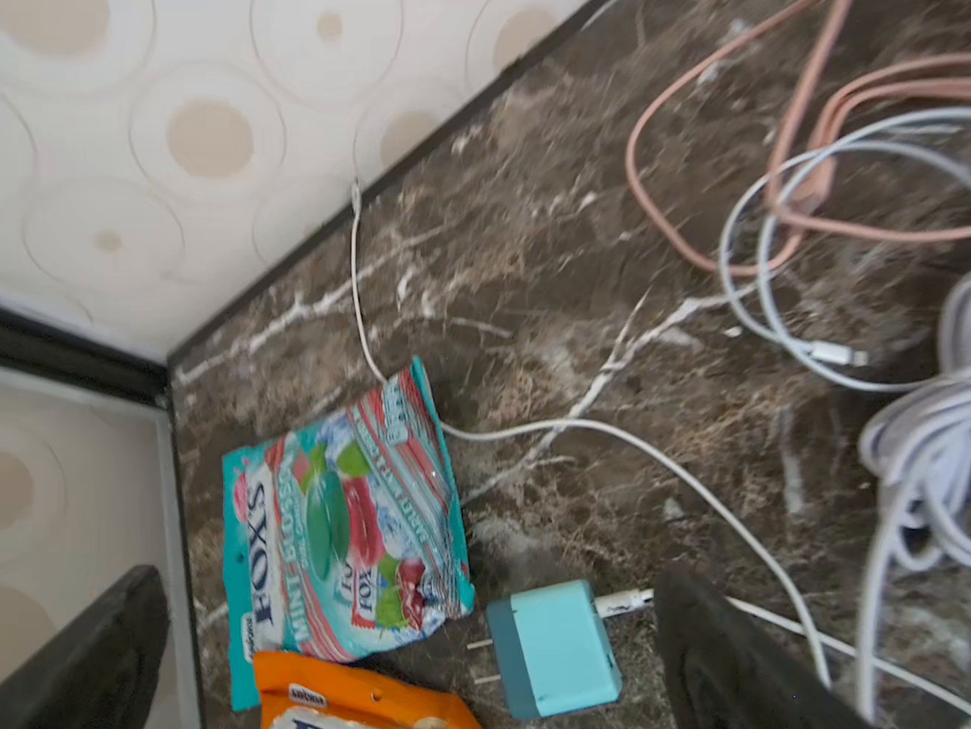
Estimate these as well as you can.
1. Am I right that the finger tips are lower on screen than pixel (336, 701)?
No
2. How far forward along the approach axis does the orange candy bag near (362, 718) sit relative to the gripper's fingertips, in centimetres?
6.7 cm
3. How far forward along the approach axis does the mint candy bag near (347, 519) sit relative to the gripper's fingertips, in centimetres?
12.8 cm
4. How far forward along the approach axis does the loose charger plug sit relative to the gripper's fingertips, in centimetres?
6.1 cm
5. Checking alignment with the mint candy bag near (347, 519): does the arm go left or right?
Left
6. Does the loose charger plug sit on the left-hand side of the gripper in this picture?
No
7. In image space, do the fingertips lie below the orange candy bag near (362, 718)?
No
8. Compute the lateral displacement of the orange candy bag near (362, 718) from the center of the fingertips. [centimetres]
Left: 2.2 cm
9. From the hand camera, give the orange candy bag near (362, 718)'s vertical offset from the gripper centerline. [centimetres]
Down: 17.8 cm
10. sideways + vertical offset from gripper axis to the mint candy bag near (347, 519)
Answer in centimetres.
Left: 3.2 cm, then down: 12.3 cm
